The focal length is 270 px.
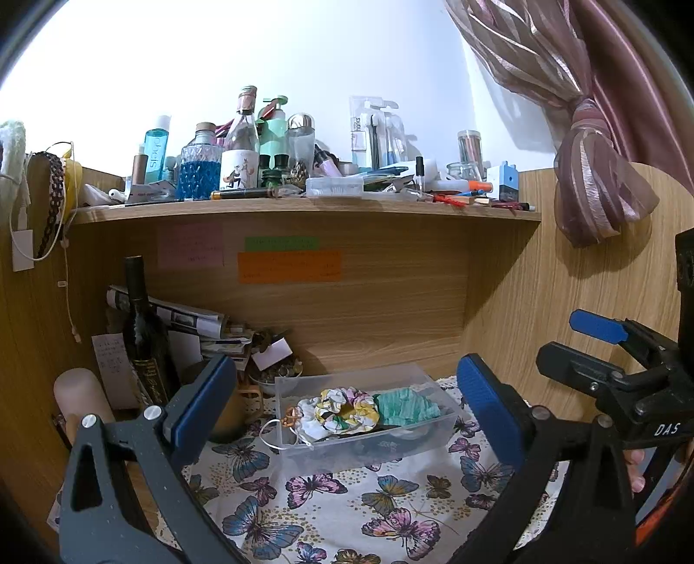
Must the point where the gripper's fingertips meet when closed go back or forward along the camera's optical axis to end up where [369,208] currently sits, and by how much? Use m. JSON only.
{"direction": "forward", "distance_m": 0.175}

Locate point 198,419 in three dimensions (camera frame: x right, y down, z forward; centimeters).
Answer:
(-4.8, 4.5, 6.8)

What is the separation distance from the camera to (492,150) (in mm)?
525

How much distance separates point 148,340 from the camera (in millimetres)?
269

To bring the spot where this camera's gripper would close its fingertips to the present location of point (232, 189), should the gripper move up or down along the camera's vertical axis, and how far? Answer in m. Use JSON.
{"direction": "up", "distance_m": 0.146}

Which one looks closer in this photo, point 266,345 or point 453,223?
point 266,345

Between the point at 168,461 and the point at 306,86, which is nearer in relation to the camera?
the point at 168,461

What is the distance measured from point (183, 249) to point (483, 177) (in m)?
0.621

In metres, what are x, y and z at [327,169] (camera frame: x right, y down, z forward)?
(-0.030, -0.177, 0.399)

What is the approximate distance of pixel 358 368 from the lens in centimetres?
58.8

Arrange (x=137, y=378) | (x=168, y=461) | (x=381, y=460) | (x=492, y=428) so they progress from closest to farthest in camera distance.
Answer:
(x=168, y=461) → (x=492, y=428) → (x=137, y=378) → (x=381, y=460)

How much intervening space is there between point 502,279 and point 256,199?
1.598 feet

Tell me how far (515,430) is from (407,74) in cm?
70.2

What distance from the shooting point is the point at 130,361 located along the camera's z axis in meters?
0.254

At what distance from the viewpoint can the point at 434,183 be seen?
378 mm

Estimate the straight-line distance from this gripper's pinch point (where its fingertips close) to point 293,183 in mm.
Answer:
247

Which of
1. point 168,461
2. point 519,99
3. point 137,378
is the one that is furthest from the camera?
point 519,99

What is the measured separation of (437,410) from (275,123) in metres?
0.499

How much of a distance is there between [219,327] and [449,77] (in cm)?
78.2

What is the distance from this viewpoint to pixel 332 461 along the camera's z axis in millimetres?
287

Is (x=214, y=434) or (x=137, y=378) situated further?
(x=214, y=434)

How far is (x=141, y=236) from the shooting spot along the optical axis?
0.416m

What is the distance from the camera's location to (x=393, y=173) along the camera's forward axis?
1.068 feet

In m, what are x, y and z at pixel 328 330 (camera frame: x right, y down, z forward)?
(-0.038, 0.105, 0.554)

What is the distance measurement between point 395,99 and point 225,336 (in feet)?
1.996

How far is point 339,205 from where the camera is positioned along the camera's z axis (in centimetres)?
29.5

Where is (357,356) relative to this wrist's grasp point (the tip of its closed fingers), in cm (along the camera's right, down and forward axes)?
(2.4, 13.5, 45.1)
